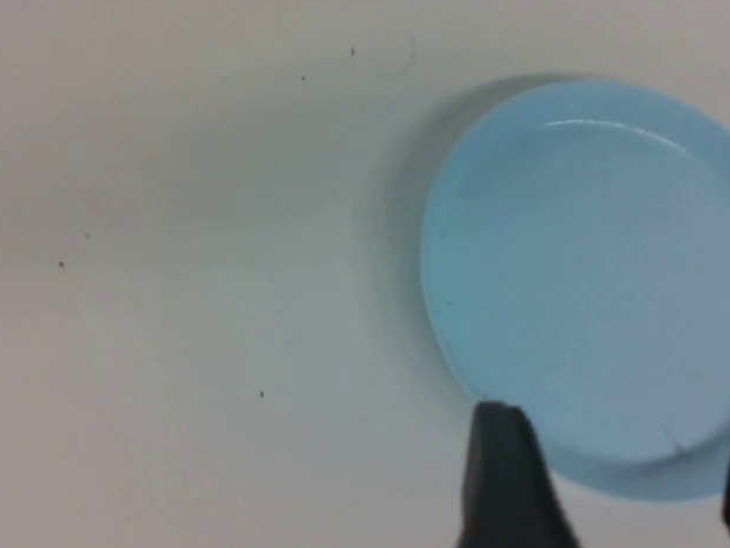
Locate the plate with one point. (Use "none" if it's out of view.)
[591, 262]
